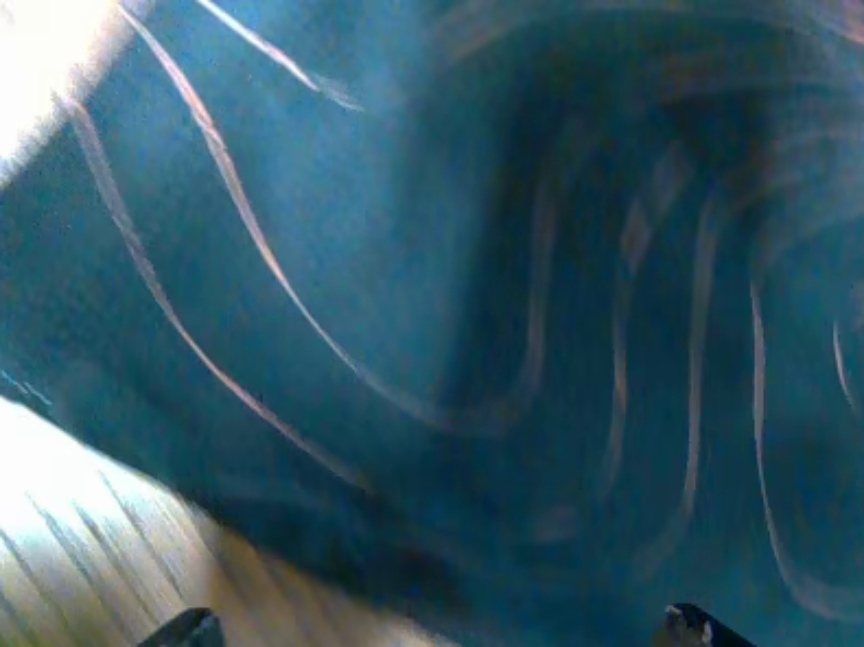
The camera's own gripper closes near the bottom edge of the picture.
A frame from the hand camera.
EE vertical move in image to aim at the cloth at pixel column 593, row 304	Up.
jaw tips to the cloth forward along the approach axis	0.05 m.
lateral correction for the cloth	Right.
